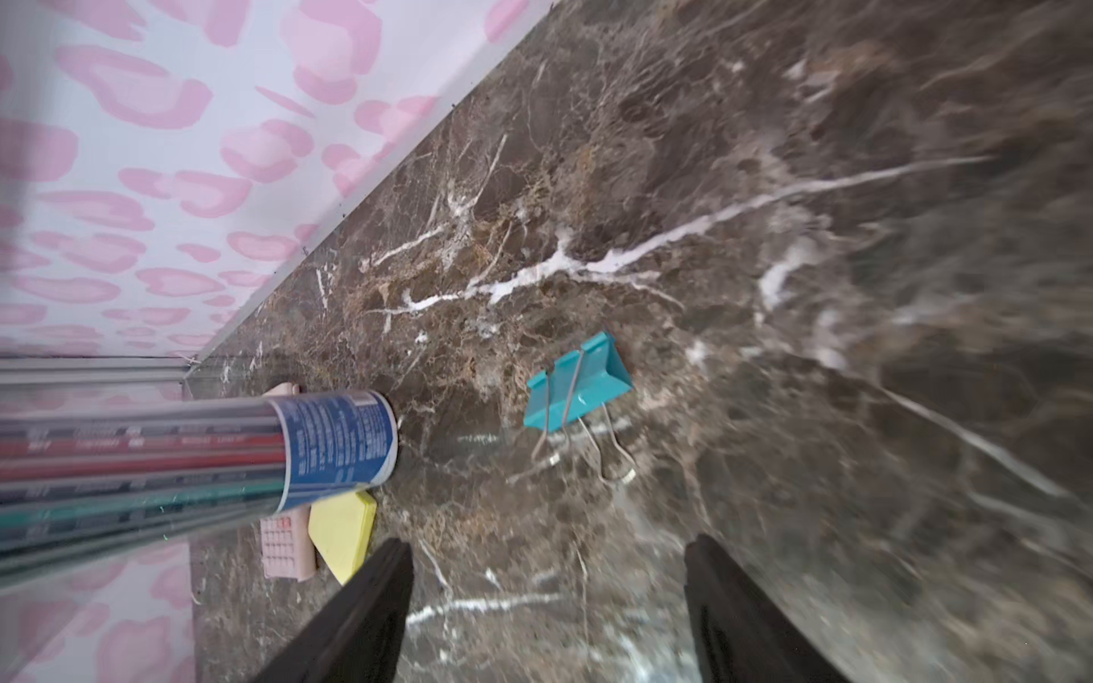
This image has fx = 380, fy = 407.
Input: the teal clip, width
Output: 1.1 inches
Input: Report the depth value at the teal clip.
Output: 6.4 inches
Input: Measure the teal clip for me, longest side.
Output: 2.0 inches
